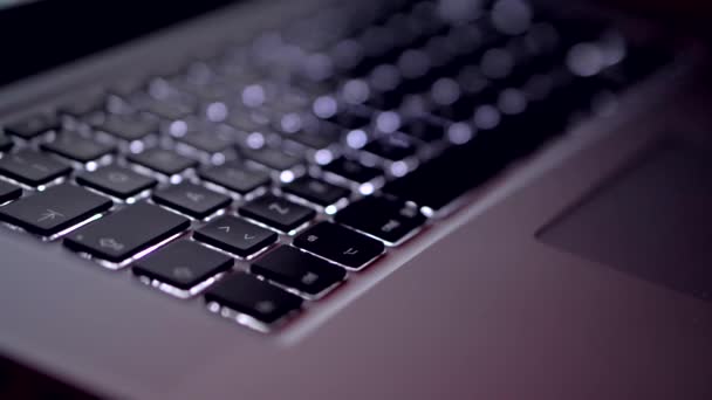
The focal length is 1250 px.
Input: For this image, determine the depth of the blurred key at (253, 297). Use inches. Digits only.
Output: 11.5
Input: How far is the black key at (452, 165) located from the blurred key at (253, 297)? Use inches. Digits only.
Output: 4.4
